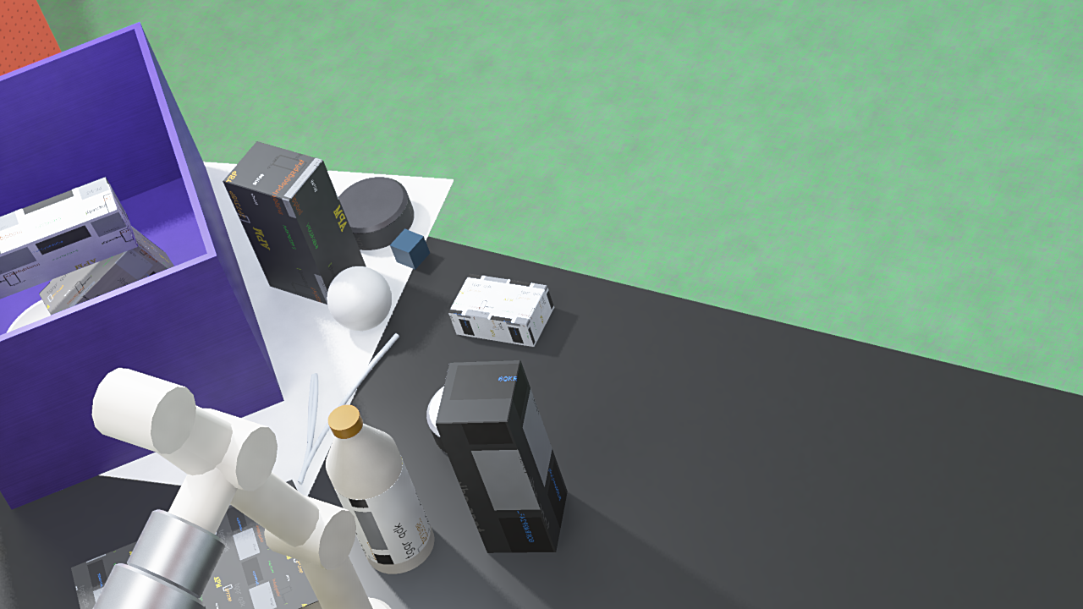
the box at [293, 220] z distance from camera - 8.6 feet
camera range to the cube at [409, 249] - 8.9 feet
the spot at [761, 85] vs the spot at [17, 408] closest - The spot at [17, 408]
